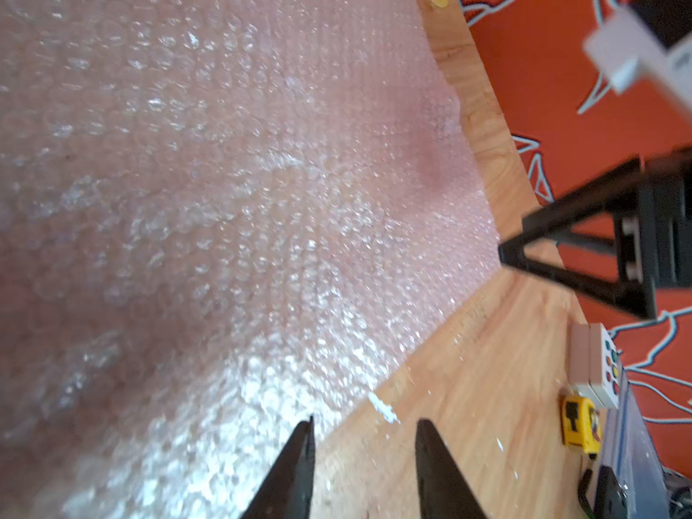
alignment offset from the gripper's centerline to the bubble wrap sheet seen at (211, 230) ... 7.4 cm to the left and 3.5 cm up
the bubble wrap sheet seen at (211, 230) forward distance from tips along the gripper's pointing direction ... 7.6 cm
